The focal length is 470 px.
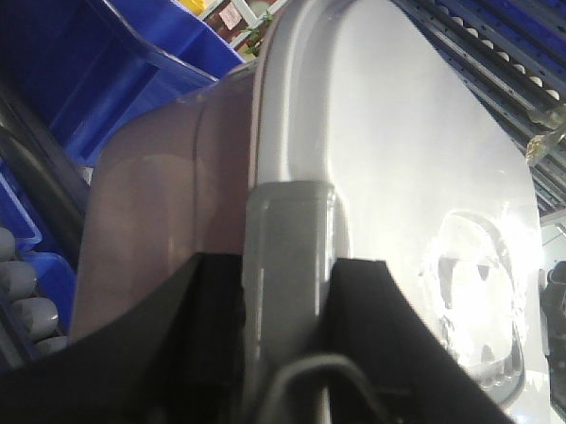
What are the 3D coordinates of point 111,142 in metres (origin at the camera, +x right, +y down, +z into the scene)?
(-0.072, -0.029, 0.195)

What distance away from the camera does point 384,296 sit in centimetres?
9.7

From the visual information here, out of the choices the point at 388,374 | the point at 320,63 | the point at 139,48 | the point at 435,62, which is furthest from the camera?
the point at 139,48

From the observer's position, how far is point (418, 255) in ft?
0.542

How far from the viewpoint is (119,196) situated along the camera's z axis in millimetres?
173

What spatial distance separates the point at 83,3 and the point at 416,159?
0.456m

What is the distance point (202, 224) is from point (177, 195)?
1.6 centimetres

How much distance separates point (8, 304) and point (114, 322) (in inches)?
12.03

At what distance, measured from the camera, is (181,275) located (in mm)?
104

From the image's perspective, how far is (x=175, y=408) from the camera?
8.1cm

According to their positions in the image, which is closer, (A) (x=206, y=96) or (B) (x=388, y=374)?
(B) (x=388, y=374)

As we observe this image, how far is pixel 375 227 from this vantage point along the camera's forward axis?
14.1cm

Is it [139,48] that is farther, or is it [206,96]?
[139,48]

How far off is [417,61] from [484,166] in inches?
2.98

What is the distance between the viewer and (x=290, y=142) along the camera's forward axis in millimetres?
119

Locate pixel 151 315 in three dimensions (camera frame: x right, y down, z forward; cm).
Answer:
(-2.4, 1.9, 8.6)

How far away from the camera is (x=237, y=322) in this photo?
9.5cm
